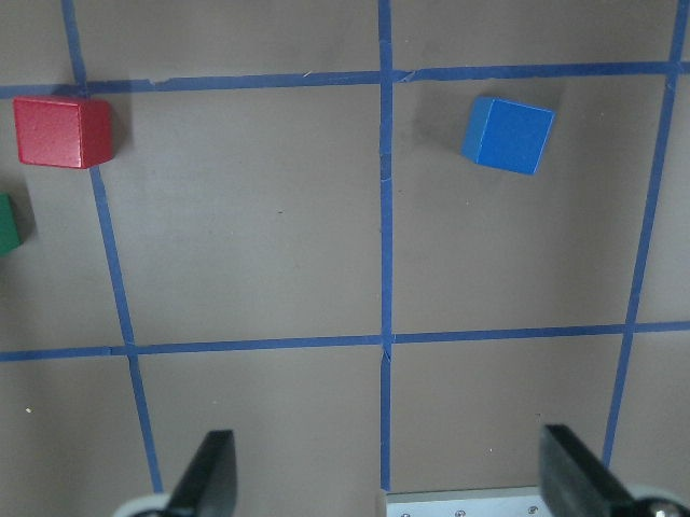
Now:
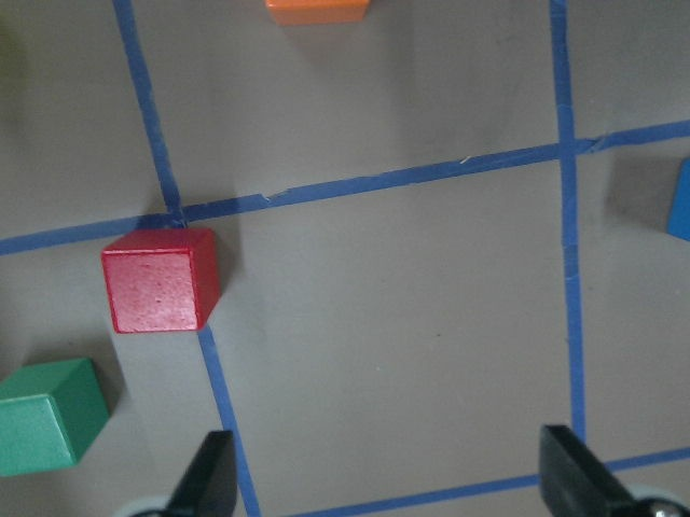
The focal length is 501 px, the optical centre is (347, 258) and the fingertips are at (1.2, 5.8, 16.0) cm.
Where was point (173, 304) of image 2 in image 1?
[64, 146]
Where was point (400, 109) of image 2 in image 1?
[258, 27]
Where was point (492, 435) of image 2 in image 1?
[319, 299]
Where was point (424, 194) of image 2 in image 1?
[273, 97]
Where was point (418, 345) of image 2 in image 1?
[265, 218]
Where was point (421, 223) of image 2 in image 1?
[270, 119]
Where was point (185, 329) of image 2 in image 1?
[73, 166]
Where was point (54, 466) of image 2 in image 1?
out of view
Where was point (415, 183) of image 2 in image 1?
[267, 87]
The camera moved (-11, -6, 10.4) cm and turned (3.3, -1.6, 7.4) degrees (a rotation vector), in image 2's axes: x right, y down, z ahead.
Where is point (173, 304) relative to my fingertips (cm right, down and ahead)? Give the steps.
Same point in image 1: (64, 146)
Lens distortion: small
Without the rotation = (64, 146) rotated by (-3.3, 1.6, -7.4) degrees = (75, 213)
Parallax in x = 75 - 173 = -98 px
Pixels from centre = 75 - 347 = -272 px
Depth = (focal length * move right - pixels from centre * move ahead) / parallax = (501 * (-11) - (-272) * 10.4) / (-98) = (-5511 - (-2828.8)) / (-98) = -2682.2 / (-98) = 27.4 cm
Right of the camera = (x - centre x) * depth / focal length = (173 - 347) * 27.4 / 501 = -9.5 cm
Down from the camera = (y - centre y) * depth / focal length = (304 - 258) * 27.4 / 501 = 2.5 cm
Offset = (right, down, depth) - fingertips = (-9.5, 2.5, 27.4) - (1.2, 5.8, 16.0) = (-10.7, -3.3, 11.4) cm
Between the fingers? no
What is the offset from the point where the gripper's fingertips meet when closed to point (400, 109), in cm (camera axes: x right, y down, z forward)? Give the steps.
Same point in image 1: (258, 27)
Lens distortion: small
Without the rotation = (258, 27) rotated by (-3.3, 1.6, -7.4) degrees = (248, 74)
Parallax in x = 248 - 400 = -152 px
Pixels from centre = 248 - 347 = -99 px
Depth = (focal length * move right - pixels from centre * move ahead) / parallax = (501 * (-11) - (-99) * 10.4) / (-152) = (-5511 - (-1029.6)) / (-152) = -4481.4 / (-152) = 29.5 cm
Right of the camera = (x - centre x) * depth / focal length = (400 - 347) * 29.5 / 501 = 3.1 cm
Down from the camera = (y - centre y) * depth / focal length = (109 - 258) * 29.5 / 501 = -8.8 cm
Offset = (right, down, depth) - fingertips = (3.1, -8.8, 29.5) - (1.2, 5.8, 16.0) = (1.9, -14.6, 13.5) cm
Between the fingers? no
